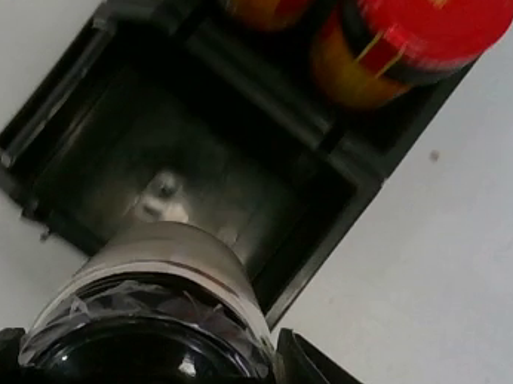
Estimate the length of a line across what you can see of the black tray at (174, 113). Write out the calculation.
Real size: about 18.1 cm
Opposite edges: (87, 25), (352, 223)
Size in the image = sqrt((352 - 87)^2 + (223 - 25)^2) = 331 px
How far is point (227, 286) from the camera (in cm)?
14.0
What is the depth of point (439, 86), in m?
0.29
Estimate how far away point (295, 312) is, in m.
0.37
